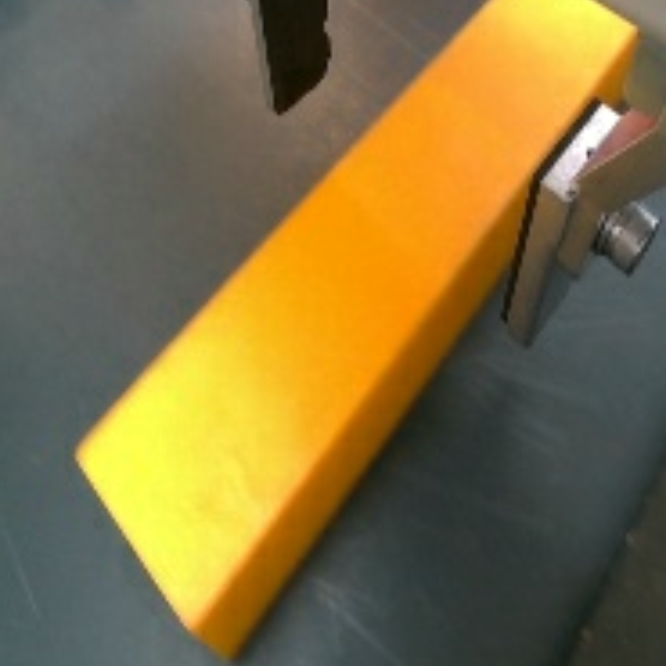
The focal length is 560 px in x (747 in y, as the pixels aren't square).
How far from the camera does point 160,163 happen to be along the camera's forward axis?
0.190 meters

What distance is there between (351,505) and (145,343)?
0.069 meters

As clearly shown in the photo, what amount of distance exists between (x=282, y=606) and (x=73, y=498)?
0.193 ft

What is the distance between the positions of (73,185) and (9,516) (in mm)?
81

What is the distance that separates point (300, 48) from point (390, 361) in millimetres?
70

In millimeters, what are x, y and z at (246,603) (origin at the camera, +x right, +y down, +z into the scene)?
(-17, 41, 116)

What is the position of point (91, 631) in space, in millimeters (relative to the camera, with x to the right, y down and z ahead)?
(-57, 53, 139)

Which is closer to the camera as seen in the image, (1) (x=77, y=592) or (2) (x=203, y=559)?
(2) (x=203, y=559)

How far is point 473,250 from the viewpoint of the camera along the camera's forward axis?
130 mm

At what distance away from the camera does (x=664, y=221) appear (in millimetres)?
174

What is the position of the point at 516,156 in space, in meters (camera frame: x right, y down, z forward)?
(0.047, -0.034, 0.138)

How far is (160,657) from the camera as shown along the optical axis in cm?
13.6

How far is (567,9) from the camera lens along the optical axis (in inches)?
6.24

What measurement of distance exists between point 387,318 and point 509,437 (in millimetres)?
51

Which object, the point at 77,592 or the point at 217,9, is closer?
the point at 77,592

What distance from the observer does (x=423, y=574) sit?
0.457ft

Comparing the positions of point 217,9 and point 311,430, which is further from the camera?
point 217,9

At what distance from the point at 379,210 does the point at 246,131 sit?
0.259 feet

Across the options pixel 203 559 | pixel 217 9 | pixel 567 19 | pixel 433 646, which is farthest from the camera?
pixel 217 9

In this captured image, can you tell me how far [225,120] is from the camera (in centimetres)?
19.6

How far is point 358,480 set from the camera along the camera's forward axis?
5.85 inches

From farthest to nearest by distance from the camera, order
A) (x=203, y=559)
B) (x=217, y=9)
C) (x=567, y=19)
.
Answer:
1. (x=217, y=9)
2. (x=567, y=19)
3. (x=203, y=559)

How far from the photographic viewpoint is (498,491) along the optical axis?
14.6cm
